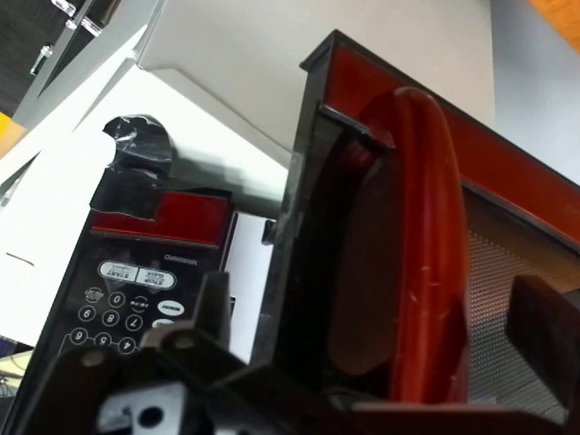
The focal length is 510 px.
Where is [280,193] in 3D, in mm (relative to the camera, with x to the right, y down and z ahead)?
(-8, -19, 414)

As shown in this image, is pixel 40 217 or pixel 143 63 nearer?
pixel 143 63

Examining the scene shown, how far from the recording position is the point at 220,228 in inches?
14.39

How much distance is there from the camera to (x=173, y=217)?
364mm

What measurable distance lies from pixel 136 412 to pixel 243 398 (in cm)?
3.6

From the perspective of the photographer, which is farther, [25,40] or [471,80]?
[25,40]

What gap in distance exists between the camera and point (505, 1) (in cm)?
93.7

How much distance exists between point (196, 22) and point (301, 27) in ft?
0.41

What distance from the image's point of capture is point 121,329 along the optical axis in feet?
1.05

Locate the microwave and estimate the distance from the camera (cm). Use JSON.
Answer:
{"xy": [129, 298], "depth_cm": 33.1}

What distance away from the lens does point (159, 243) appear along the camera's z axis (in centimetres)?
35.2

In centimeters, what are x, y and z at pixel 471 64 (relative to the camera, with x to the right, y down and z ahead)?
(25.5, -21.5, 73.6)

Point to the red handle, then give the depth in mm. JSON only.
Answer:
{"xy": [430, 257], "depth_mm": 160}

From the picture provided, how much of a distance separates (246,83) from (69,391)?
320 mm

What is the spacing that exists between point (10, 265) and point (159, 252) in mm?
395

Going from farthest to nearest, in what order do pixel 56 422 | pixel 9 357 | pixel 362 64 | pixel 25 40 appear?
pixel 9 357
pixel 25 40
pixel 362 64
pixel 56 422

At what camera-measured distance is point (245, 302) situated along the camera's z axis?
36.0cm

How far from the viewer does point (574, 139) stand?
0.95 meters

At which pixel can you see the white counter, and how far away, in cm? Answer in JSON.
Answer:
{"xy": [10, 277], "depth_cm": 68.0}

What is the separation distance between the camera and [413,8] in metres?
0.66
